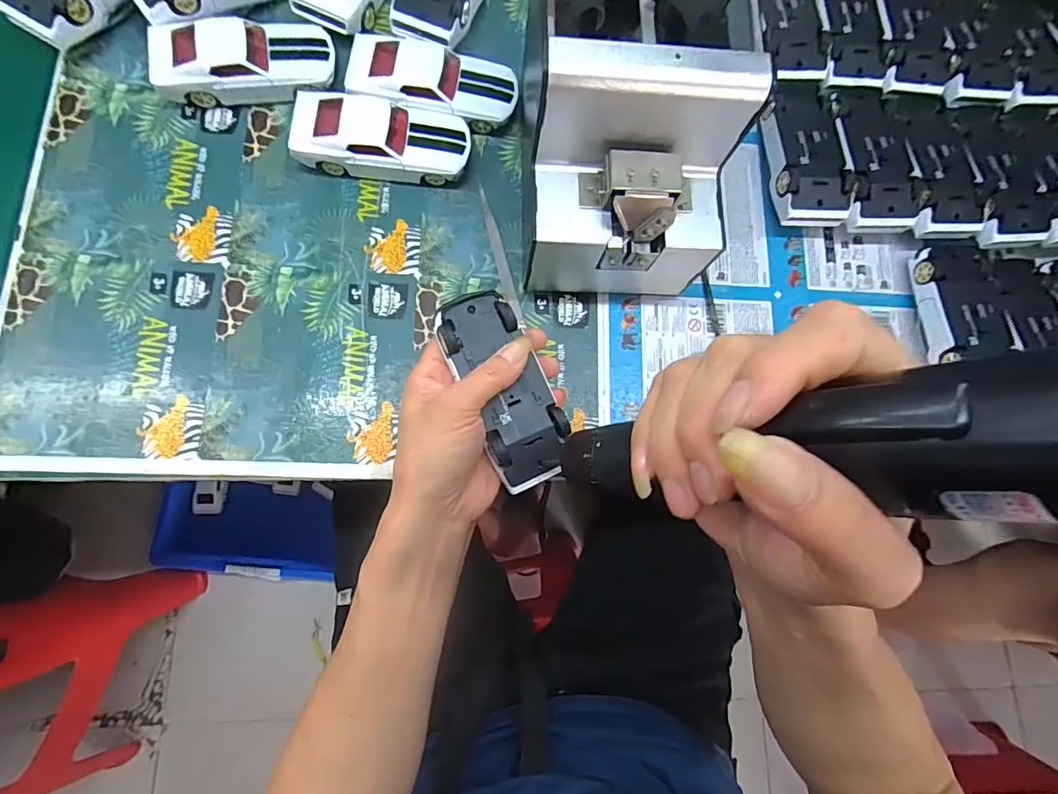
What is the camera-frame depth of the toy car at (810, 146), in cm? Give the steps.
Edge pixels: (792, 83), (814, 226)
True size across the view ≈ 11.9 cm
Size in pixels = sqrt((814 - 792)^2 + (226 - 83)^2) = 145 px
Focal length ≈ 480 px
Distance = focal length * true size / size in pixels = 480 * 11.9 / 145 = 39.4 cm
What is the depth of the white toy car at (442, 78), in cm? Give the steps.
Edge pixels: (350, 54), (515, 105)
True size across the view ≈ 13.6 cm
Size in pixels = sqrt((515 - 350)^2 + (105 - 54)^2) = 173 px
Distance = focal length * true size / size in pixels = 480 * 13.6 / 173 = 37.7 cm
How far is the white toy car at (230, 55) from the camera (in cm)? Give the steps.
Edge pixels: (147, 64), (335, 57)
True size across the view ≈ 14.3 cm
Size in pixels = sqrt((335 - 147)^2 + (64 - 57)^2) = 188 px
Distance = focal length * true size / size in pixels = 480 * 14.3 / 188 = 36.5 cm
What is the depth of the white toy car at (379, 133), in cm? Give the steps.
Edge pixels: (289, 128), (471, 149)
True size across the view ≈ 13.9 cm
Size in pixels = sqrt((471 - 289)^2 + (149 - 128)^2) = 183 px
Distance = focal length * true size / size in pixels = 480 * 13.9 / 183 = 36.5 cm
